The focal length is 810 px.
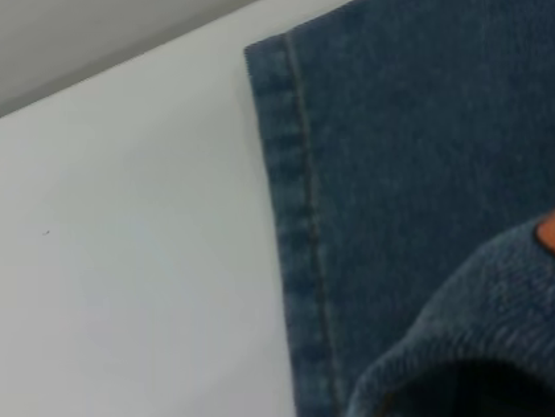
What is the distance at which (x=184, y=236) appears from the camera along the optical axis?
0.970 ft

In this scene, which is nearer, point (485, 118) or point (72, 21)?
point (485, 118)

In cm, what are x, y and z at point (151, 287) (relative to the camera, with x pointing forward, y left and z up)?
(29.4, 4.6, -2.9)

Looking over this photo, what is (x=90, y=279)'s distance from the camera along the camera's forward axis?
302 millimetres

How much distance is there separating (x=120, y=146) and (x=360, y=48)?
0.10 metres

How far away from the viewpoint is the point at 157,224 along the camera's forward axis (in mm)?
300

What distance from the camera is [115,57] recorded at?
327 millimetres

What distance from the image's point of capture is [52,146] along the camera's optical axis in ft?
1.05

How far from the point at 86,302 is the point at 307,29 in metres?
0.13

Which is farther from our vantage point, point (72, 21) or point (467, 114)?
point (72, 21)

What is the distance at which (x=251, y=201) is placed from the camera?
29.2cm

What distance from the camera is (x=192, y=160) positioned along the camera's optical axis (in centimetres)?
30.2

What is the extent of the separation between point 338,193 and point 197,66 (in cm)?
7.8

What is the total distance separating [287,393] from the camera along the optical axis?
27.3cm

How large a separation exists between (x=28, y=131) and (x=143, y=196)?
2.38 inches

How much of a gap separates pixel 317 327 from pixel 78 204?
106 millimetres

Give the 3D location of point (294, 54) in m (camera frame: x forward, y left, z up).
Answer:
(0.296, -0.006, 0.056)

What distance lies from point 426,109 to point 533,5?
0.05 m

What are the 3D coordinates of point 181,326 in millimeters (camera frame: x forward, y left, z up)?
(288, 34, -42)

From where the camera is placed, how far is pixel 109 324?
0.29 meters
